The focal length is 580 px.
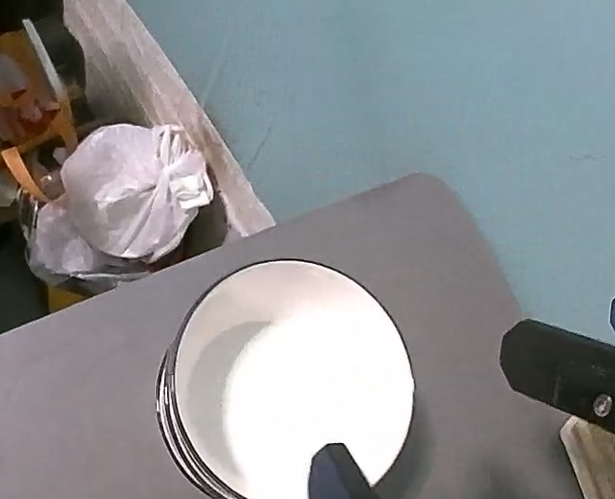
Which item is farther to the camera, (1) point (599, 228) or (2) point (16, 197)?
(2) point (16, 197)

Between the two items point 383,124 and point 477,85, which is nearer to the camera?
point 477,85

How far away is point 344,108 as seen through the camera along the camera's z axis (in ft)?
1.713

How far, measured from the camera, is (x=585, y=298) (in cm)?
37.6

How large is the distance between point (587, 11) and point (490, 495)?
310 mm

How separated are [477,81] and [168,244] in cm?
48.3

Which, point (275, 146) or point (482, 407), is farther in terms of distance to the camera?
point (275, 146)

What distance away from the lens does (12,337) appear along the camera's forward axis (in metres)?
0.289

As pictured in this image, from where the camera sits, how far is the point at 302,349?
0.276m

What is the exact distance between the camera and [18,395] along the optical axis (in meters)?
0.276

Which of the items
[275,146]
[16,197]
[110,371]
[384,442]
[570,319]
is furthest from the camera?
[16,197]

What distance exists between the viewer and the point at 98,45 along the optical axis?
93.8 centimetres

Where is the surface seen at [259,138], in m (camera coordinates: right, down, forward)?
(-0.052, -0.128, 0.657)

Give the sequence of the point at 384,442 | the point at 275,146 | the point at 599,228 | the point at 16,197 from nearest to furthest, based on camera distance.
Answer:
1. the point at 384,442
2. the point at 599,228
3. the point at 275,146
4. the point at 16,197

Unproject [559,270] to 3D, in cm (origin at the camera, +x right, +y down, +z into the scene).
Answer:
(18.6, 1.2, 39.0)

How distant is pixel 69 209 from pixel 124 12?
0.329 m

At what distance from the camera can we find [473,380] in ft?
1.268

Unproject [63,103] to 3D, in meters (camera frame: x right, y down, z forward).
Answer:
(-0.354, -0.226, 0.786)

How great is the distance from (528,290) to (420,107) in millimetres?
162

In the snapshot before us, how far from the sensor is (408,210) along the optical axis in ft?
1.398

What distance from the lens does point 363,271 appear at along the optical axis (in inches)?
15.30

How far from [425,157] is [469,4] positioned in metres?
0.138

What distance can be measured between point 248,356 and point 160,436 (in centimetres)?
7.7
